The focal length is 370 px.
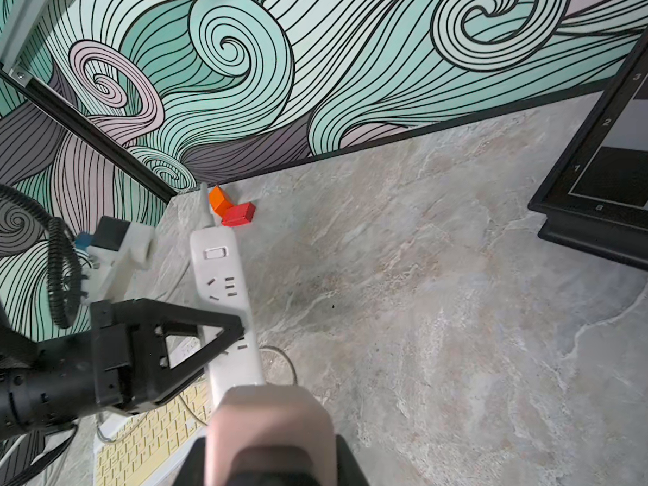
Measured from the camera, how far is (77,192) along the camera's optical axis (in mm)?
705

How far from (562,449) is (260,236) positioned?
1.281 feet

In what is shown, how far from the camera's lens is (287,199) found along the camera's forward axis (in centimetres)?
54.4

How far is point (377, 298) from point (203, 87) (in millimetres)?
405

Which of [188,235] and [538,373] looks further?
[188,235]

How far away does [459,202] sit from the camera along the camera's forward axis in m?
0.39

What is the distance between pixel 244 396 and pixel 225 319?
208 millimetres

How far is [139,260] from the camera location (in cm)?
29.4

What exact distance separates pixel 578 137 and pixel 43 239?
82.5cm

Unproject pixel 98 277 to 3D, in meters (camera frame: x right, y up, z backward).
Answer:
(-0.182, -0.026, -0.267)

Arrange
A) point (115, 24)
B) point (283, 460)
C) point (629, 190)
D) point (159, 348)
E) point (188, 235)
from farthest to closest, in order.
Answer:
point (188, 235)
point (115, 24)
point (629, 190)
point (159, 348)
point (283, 460)

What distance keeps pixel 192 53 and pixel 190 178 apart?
321 mm

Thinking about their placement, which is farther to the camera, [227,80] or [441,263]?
[227,80]

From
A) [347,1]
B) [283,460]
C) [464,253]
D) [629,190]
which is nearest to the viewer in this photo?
[283,460]

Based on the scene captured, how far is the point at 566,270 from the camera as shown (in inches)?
12.20

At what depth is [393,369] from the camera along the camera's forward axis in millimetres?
337

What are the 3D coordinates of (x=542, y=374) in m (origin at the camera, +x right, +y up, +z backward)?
(0.149, -0.087, -0.284)

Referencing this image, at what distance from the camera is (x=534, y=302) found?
0.31m

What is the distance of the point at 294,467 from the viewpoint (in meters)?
0.07

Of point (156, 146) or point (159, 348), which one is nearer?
point (159, 348)

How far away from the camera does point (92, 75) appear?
0.59 meters

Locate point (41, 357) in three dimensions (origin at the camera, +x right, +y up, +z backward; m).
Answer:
(-0.195, -0.074, -0.222)

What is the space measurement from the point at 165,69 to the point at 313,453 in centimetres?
60.0
